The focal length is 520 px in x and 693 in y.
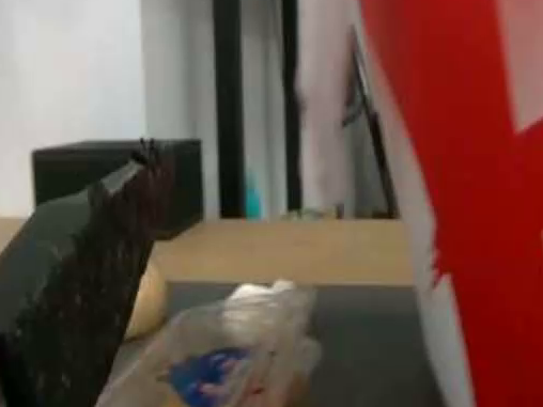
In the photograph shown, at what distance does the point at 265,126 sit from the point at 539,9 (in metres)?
1.119

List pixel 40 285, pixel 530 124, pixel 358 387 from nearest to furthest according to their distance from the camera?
pixel 40 285, pixel 530 124, pixel 358 387

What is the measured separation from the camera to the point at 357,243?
2.136ft

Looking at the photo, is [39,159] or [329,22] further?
[39,159]

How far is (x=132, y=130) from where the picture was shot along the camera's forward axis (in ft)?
2.801

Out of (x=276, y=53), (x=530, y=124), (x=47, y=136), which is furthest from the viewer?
(x=276, y=53)

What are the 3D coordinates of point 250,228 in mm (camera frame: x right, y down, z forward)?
(-27, 25, 752)

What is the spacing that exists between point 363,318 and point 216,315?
0.129m

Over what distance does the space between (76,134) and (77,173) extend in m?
0.168

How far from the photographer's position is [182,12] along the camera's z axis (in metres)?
0.952

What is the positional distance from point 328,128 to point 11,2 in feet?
2.719

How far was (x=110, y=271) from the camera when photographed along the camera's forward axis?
9.9 centimetres

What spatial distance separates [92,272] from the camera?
0.309ft

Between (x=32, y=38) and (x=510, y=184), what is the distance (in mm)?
878

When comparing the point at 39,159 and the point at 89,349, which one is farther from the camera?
the point at 39,159

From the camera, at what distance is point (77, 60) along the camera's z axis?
86.1cm

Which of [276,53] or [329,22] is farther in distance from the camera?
[276,53]

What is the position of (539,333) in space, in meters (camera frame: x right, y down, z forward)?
(0.078, 0.029, 0.143)

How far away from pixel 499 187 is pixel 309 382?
0.238 meters

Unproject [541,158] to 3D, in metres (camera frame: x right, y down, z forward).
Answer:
(0.075, -0.009, 0.134)

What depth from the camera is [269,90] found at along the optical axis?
50.19 inches

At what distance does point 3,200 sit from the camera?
0.930 meters

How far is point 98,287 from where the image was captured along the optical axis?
0.096 meters
